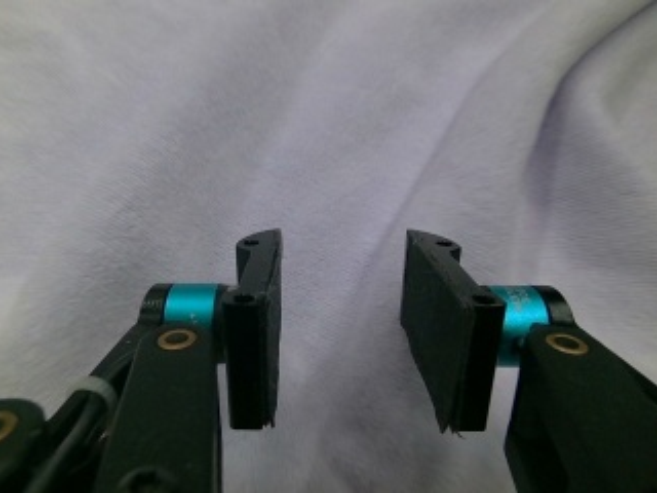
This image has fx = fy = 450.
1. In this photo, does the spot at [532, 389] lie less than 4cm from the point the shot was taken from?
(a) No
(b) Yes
a
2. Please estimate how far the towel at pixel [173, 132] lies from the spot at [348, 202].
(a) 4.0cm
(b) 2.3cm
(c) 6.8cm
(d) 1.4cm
c
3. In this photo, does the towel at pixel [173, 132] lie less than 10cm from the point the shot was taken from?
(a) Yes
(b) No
b
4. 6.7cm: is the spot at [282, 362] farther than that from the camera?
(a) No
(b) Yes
b
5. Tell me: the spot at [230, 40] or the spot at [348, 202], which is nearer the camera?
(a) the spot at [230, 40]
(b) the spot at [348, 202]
b
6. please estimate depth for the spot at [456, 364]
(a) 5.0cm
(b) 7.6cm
b
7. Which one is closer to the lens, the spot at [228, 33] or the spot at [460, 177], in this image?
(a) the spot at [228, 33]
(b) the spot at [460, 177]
b
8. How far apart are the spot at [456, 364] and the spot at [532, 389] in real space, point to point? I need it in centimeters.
1.2cm
